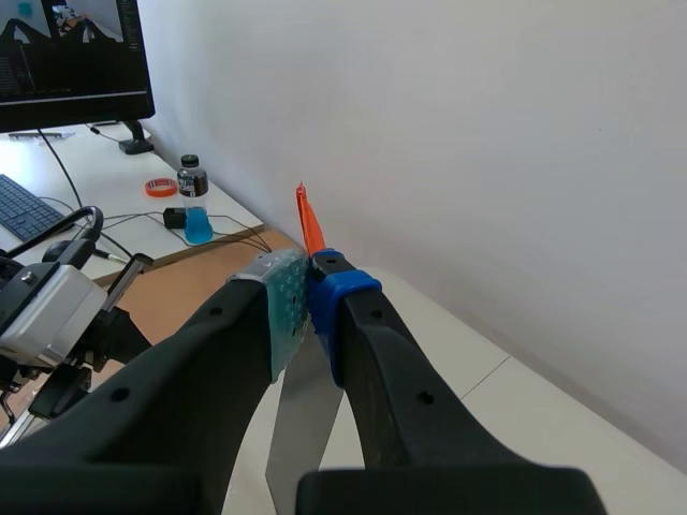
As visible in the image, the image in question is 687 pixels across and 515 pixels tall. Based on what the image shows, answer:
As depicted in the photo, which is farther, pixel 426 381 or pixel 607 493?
pixel 607 493

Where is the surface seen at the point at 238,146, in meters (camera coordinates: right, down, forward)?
(-0.315, -0.309, 1.192)

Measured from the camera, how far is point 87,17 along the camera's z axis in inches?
43.29

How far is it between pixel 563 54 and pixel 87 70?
121.2 centimetres

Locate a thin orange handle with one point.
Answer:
[309, 223]

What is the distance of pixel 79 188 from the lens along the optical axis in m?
1.251

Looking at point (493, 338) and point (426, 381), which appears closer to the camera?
point (426, 381)

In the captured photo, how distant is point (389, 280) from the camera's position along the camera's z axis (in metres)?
0.688

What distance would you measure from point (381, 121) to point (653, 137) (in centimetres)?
43.4

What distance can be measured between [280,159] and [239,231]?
0.229 metres

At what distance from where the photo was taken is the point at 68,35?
1.094 meters

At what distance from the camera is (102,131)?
1596 mm

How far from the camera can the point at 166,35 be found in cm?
128.9

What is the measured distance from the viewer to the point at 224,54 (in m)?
1.092

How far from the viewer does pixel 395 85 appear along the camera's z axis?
28.94 inches

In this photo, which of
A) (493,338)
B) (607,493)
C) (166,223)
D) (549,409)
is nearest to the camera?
(607,493)

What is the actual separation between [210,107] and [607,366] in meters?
1.172

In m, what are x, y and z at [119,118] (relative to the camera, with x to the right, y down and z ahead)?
(-0.701, -0.418, 1.268)
